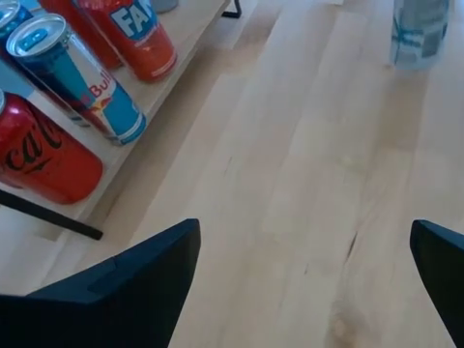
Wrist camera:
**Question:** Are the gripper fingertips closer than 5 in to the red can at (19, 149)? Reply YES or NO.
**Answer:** NO

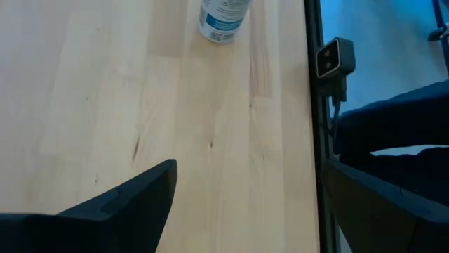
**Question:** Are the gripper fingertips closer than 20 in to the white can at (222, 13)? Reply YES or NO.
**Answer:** YES

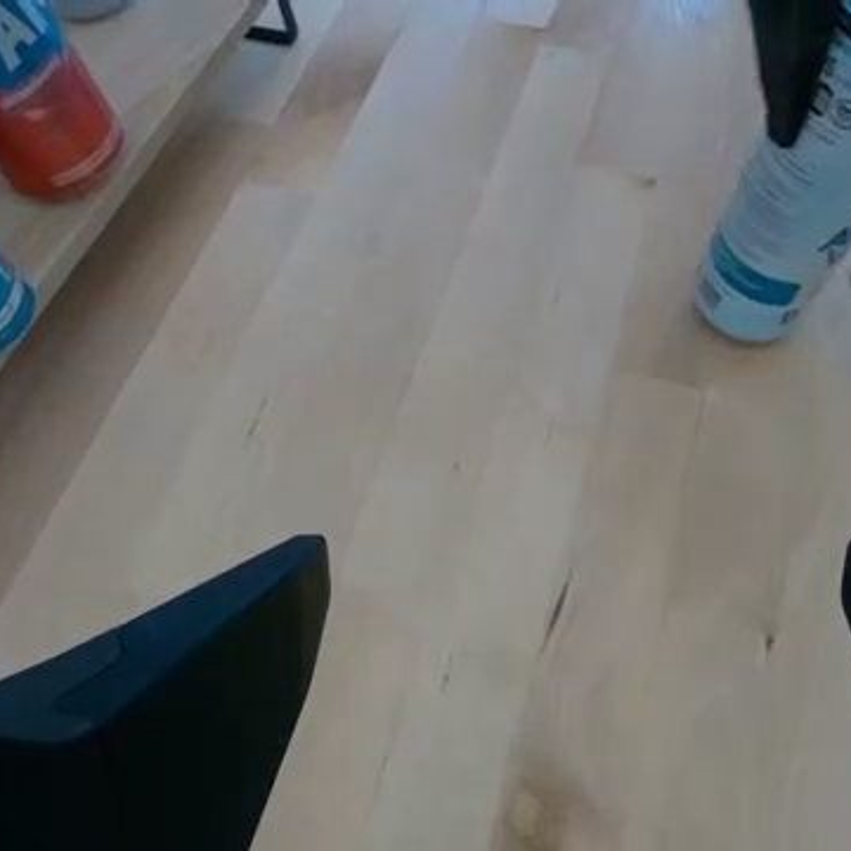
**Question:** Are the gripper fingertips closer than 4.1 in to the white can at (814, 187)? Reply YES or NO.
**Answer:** NO

